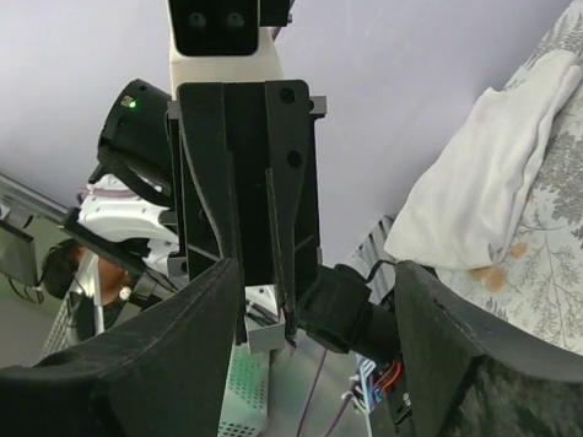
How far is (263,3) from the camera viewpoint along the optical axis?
0.237 meters

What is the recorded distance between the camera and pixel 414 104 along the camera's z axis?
774 millimetres

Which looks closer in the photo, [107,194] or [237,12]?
[237,12]

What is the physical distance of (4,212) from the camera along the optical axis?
858 mm

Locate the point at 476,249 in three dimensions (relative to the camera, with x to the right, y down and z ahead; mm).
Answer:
(206, 35, 524)

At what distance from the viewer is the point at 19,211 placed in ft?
2.819

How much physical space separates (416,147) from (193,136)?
648mm

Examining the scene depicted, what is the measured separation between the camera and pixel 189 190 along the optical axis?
23.2 centimetres

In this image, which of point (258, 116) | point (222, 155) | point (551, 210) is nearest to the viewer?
point (222, 155)

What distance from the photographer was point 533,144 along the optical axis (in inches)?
21.04

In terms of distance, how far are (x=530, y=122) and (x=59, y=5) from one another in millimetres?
677

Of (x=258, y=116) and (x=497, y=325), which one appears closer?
(x=497, y=325)

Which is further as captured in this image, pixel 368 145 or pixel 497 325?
pixel 368 145

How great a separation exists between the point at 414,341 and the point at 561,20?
70.9 cm

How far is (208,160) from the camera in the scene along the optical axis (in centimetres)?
21.2

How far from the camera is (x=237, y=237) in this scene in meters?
0.190

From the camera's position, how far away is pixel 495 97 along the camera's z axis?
2.274 feet

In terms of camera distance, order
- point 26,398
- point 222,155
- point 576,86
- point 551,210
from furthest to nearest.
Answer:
point 576,86 → point 551,210 → point 222,155 → point 26,398

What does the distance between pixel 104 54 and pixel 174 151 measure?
588mm

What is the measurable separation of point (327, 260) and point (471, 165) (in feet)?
1.178

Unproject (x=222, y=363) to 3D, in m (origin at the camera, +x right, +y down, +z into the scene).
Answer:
(-0.017, 0.036, 0.122)

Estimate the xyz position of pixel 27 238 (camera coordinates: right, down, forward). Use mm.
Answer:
(-444, 34, 831)

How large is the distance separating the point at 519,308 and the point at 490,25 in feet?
1.569
